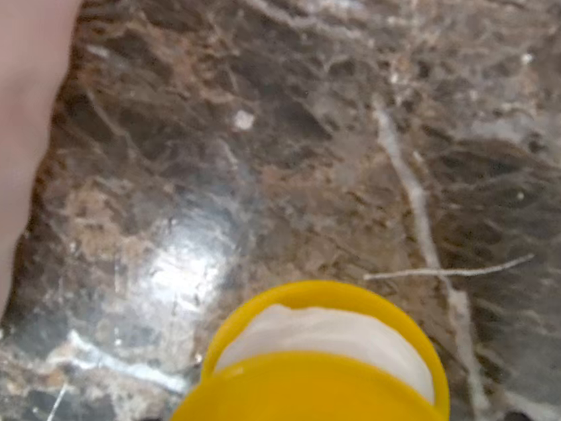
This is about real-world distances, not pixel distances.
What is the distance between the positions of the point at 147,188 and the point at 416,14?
65 millimetres

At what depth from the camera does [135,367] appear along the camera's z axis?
11.5 centimetres

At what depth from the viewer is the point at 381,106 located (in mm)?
87

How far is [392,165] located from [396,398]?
41 millimetres

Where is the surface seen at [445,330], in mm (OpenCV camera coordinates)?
(37, 24, 97)

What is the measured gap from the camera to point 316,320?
3.45 inches

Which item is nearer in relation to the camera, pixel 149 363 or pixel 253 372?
pixel 253 372

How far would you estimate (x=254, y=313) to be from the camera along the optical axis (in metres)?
0.099

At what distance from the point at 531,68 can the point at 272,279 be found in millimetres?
67

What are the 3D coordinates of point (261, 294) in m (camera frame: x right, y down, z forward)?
(-0.004, 0.017, 0.101)

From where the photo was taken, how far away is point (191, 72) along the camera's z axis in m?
0.093

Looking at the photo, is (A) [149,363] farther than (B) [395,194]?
Yes

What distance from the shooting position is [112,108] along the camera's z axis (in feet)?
0.322

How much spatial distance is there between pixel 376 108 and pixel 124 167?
5.5cm

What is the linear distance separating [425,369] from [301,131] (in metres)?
0.052

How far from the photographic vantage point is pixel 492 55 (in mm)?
81

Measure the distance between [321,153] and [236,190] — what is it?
20mm

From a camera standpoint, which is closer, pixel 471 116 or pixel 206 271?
pixel 471 116

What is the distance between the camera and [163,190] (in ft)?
0.331

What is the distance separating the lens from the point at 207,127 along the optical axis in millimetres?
95

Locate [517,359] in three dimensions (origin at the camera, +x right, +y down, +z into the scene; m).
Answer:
(0.053, 0.031, 0.096)
